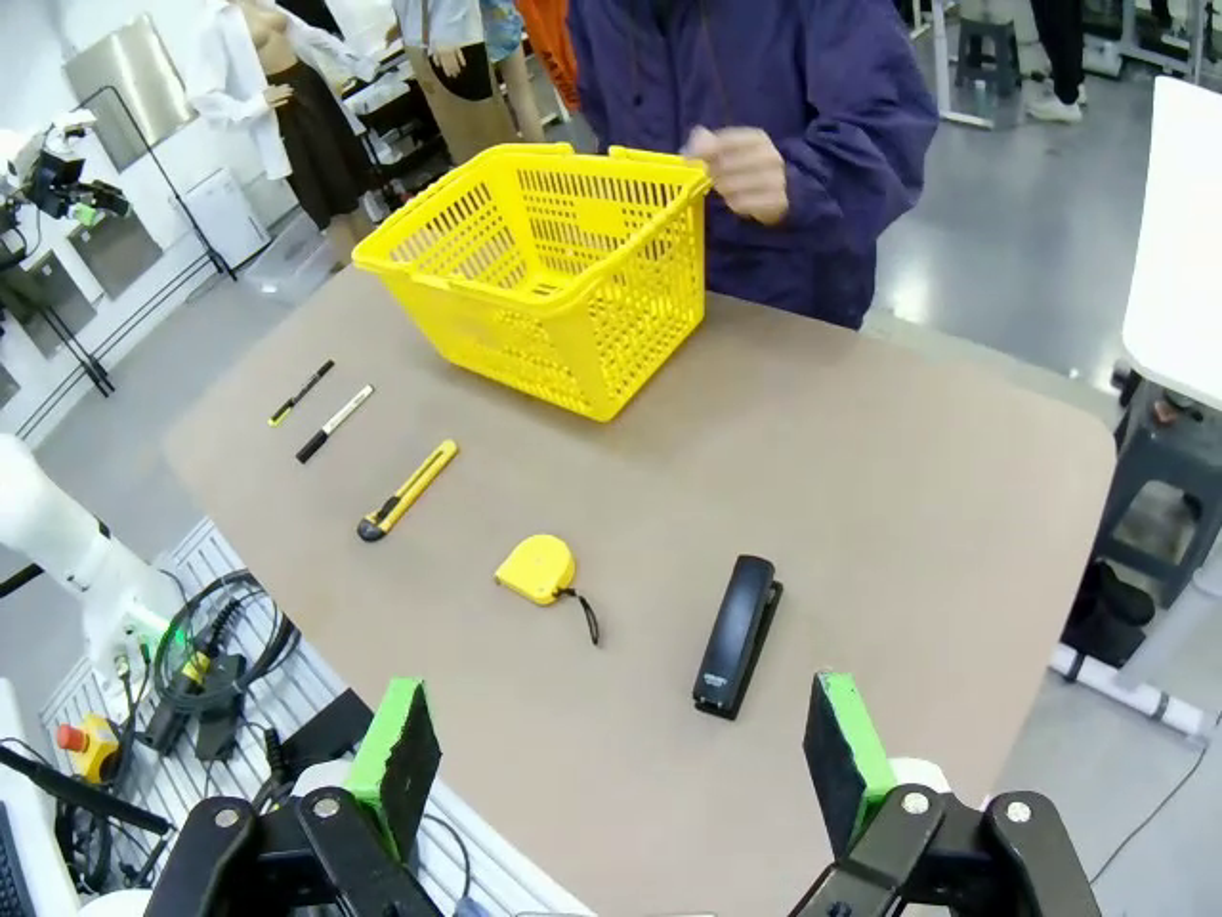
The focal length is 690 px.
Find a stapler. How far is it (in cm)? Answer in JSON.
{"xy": [753, 593], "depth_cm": 49.6}
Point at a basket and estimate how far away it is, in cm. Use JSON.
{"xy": [545, 266], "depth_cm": 90.7}
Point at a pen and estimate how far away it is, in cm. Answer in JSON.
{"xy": [312, 447], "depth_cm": 82.5}
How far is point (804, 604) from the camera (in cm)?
53.2
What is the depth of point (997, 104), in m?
2.836
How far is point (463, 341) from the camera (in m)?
0.746
